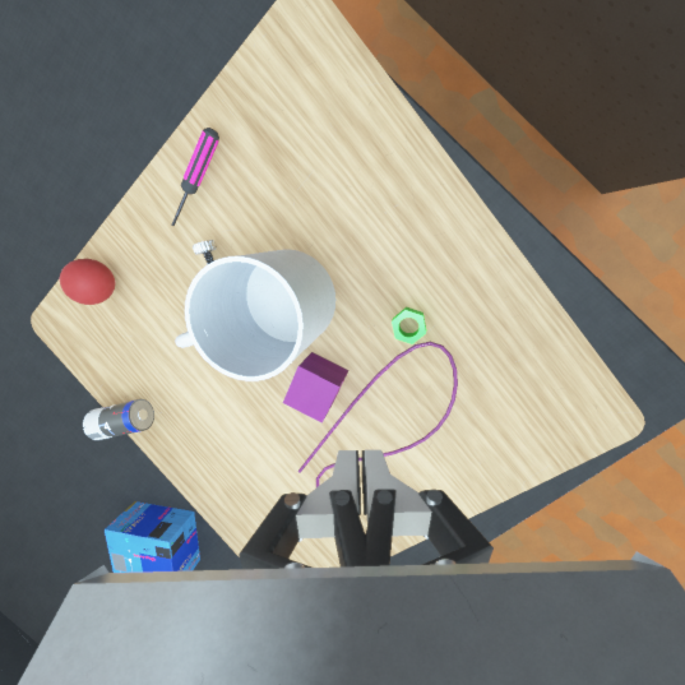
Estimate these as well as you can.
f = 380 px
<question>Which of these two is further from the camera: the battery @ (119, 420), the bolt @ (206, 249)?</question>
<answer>battery</answer>
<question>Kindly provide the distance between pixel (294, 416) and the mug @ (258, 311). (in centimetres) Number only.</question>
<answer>10.8</answer>
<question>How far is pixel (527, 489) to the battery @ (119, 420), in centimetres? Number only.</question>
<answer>39.4</answer>
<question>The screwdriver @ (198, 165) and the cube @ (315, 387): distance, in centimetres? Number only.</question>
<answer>20.5</answer>
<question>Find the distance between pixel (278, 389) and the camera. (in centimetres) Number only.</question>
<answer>36.6</answer>
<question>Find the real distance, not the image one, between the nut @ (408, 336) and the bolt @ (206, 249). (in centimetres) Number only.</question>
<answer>18.7</answer>
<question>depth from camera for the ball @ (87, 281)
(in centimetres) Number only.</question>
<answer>33.5</answer>
